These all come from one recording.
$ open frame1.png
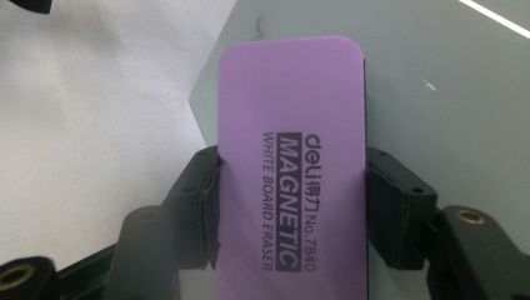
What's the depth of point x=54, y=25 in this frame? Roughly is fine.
Approximately 245 millimetres
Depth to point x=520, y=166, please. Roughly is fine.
Approximately 77 millimetres
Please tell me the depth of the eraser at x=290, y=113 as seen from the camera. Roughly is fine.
Approximately 86 millimetres
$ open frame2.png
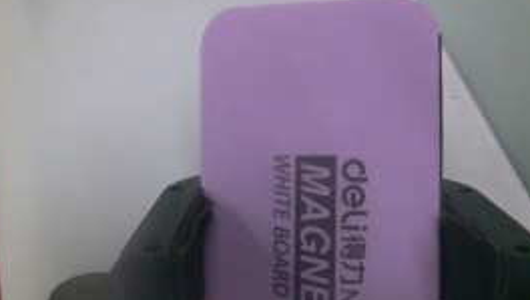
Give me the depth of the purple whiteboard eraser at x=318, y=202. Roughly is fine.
Approximately 78 millimetres
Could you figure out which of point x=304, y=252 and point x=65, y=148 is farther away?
Point x=65, y=148
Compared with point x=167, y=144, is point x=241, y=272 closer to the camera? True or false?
True
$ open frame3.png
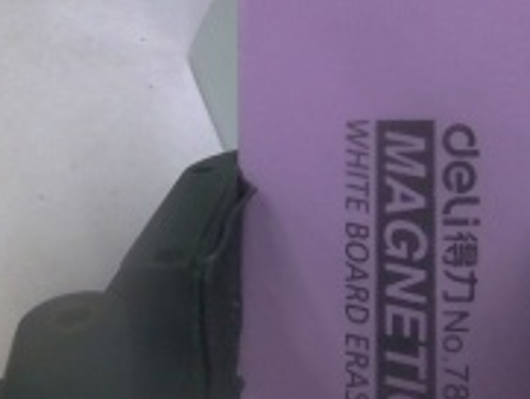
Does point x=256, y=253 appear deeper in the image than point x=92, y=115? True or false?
False
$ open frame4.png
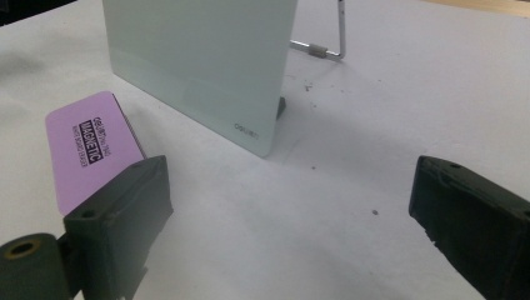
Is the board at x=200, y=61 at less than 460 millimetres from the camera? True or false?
True
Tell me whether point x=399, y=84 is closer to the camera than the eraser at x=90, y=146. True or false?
False
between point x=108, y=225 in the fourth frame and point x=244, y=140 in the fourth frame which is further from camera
Point x=244, y=140 in the fourth frame
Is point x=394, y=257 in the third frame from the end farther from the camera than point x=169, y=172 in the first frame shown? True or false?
False
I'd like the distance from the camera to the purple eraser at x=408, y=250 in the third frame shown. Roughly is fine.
Approximately 88 millimetres
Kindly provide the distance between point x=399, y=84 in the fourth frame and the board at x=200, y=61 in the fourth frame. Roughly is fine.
Approximately 167 millimetres
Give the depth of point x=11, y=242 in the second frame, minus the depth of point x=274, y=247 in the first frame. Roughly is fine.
76 millimetres
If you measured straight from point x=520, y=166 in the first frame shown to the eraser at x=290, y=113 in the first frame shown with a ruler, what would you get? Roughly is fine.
Approximately 68 millimetres
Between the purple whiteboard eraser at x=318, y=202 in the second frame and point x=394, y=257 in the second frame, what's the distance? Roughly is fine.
Approximately 16 millimetres
